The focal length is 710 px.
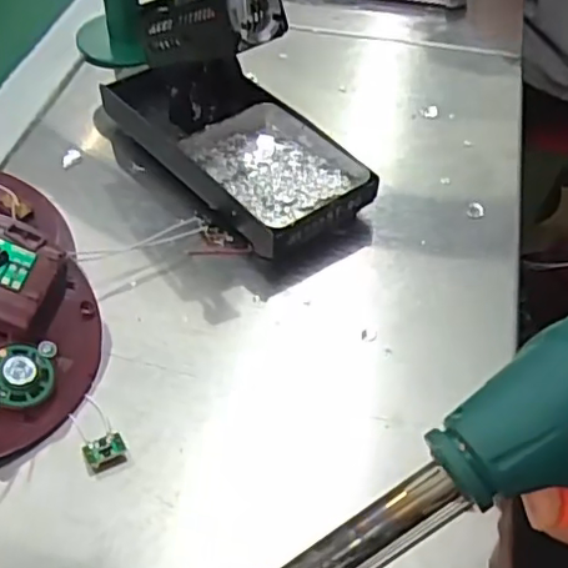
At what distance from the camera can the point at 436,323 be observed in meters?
0.34

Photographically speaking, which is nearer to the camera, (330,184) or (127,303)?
(127,303)

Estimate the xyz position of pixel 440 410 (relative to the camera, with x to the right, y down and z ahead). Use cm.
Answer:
(6.9, 5.6, 31.3)

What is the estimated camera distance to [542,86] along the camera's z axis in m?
0.88

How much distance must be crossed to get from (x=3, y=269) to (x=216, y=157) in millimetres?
150

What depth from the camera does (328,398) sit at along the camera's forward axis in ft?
1.04

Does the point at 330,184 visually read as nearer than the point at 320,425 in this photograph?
No

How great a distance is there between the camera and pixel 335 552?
19.8 cm

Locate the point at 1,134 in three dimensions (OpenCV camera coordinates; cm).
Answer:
(-17.3, -9.1, 43.9)

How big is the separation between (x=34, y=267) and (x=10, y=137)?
0.533 feet

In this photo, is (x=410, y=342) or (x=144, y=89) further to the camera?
(x=144, y=89)

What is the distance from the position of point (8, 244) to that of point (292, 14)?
1.099ft

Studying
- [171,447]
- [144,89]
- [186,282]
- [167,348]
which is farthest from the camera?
[144,89]

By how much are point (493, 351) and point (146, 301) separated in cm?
16.9

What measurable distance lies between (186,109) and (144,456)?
0.724 feet

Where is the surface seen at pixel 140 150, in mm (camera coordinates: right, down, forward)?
(-84, -78, 421)

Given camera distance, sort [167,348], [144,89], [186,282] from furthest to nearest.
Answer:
[144,89], [186,282], [167,348]

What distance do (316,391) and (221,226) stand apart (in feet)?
0.38

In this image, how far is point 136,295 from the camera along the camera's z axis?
0.36 meters

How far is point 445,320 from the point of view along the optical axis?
1.140 ft

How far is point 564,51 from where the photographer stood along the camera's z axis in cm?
85.8

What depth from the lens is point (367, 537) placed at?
198 mm

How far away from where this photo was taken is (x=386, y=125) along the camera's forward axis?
18.54 inches
